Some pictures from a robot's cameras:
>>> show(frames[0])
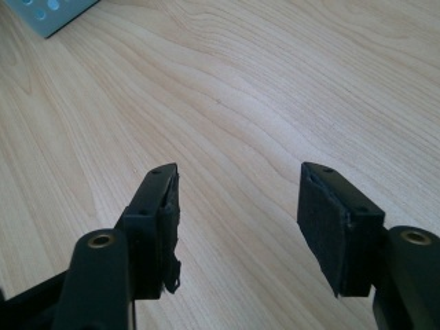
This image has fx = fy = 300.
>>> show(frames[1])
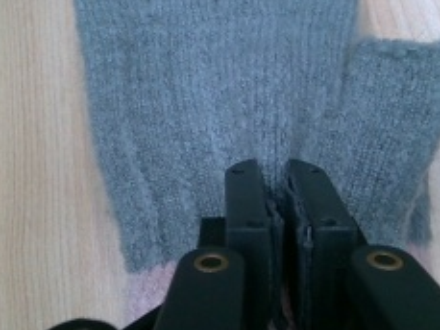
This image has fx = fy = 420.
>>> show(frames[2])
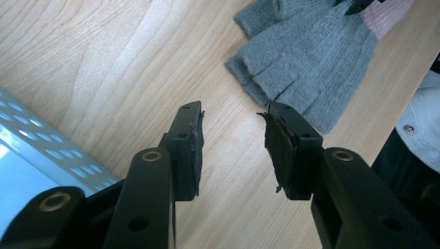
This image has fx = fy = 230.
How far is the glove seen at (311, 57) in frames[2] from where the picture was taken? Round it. 19cm
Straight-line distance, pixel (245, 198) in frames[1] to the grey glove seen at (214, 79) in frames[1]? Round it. 5cm
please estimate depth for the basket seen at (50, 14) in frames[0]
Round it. 27cm
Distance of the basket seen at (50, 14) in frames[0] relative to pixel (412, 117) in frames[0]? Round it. 30cm
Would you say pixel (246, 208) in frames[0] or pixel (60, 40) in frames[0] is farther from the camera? Pixel (60, 40) in frames[0]
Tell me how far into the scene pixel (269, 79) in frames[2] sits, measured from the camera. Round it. 19cm
